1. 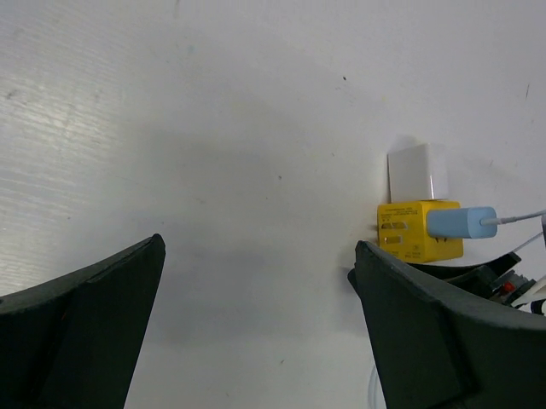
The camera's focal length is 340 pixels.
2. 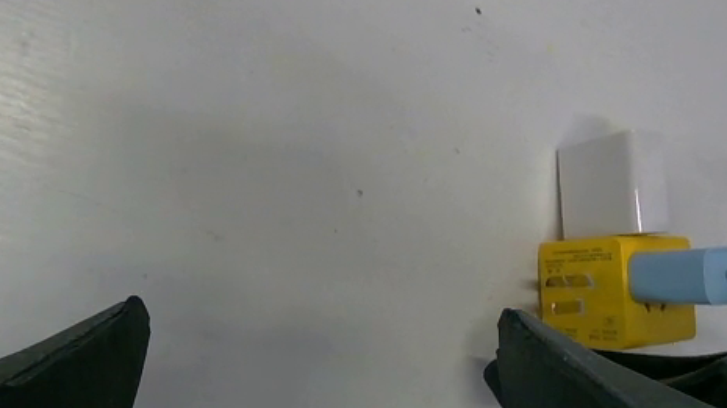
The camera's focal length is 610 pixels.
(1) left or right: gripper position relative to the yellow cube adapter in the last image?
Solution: left
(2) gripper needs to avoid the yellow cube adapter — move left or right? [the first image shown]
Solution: left
